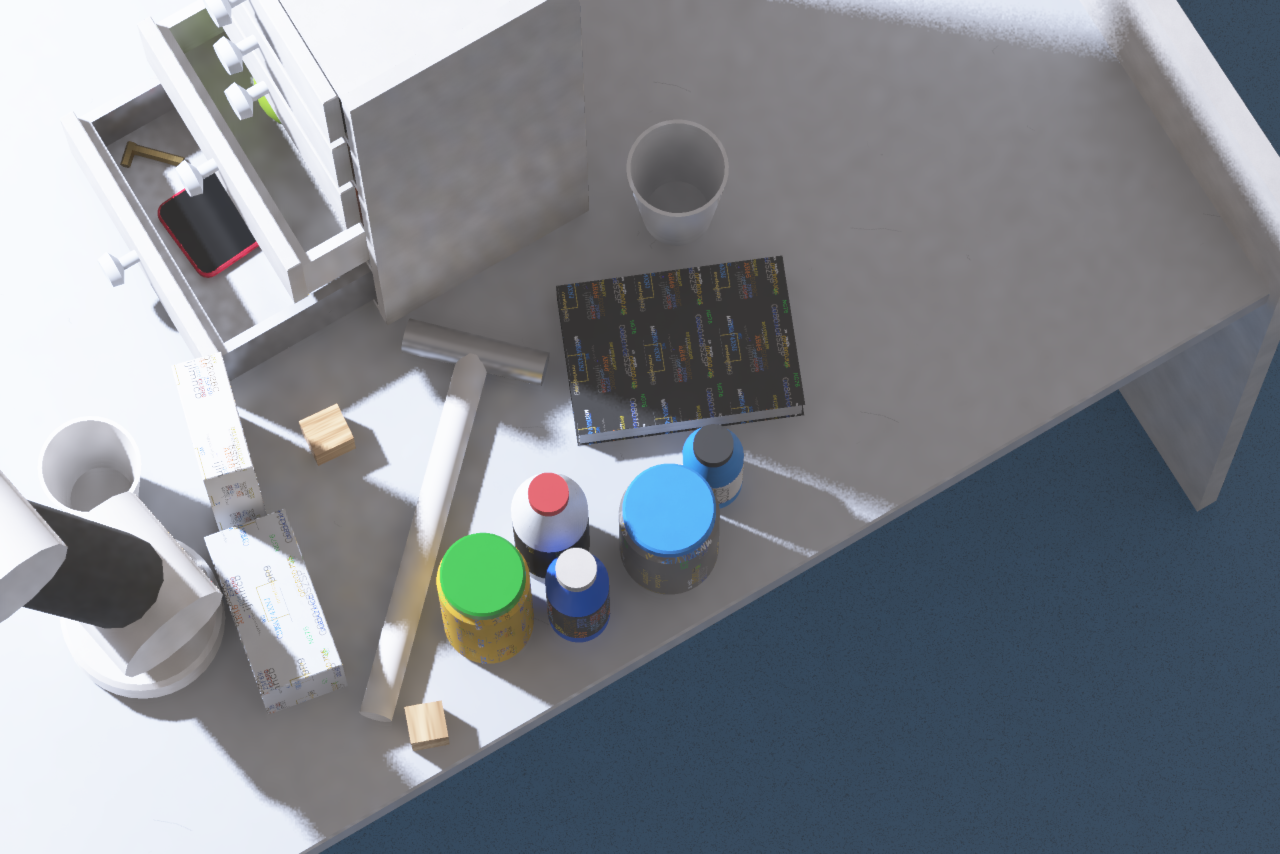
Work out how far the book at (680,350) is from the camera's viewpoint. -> Approximately 4.1 m.
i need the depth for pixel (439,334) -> Approximately 4.1 m.
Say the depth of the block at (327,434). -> Approximately 4.1 m.
